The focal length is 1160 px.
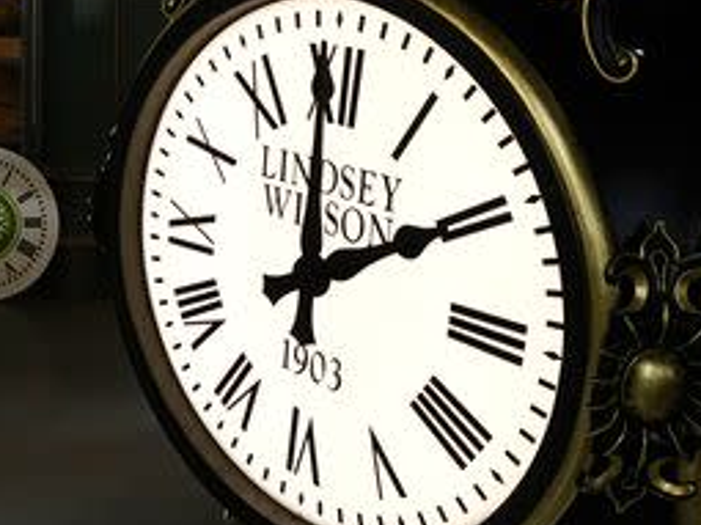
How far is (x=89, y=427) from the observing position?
333 cm

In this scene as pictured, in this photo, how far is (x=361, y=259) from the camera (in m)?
0.95

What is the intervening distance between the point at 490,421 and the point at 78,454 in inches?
95.8

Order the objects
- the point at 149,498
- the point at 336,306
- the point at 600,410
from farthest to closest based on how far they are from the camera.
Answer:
the point at 149,498
the point at 336,306
the point at 600,410

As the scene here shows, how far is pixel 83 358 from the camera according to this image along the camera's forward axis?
3870 mm

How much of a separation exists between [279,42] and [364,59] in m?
0.08

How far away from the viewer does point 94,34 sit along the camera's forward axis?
15.7ft

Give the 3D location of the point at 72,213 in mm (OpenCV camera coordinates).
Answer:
(-1189, -212, 4869)

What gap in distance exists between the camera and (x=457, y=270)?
0.91m

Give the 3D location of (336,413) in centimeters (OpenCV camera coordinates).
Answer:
(-2, 13, 99)

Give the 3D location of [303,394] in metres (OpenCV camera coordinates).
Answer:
(-0.04, 0.11, 1.01)

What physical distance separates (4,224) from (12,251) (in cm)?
11

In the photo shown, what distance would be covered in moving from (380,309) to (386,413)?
8 centimetres

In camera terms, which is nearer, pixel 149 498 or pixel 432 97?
pixel 432 97

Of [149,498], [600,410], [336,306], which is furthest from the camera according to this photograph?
[149,498]

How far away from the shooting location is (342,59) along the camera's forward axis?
3.01 ft

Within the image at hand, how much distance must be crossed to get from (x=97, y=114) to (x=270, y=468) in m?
4.03

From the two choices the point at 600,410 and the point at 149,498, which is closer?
the point at 600,410

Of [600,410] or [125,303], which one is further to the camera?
[125,303]

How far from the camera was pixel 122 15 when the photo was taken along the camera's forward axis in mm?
4766

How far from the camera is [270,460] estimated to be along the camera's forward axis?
3.37 feet

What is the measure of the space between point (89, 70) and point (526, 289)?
4.22 metres

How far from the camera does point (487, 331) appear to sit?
90 cm
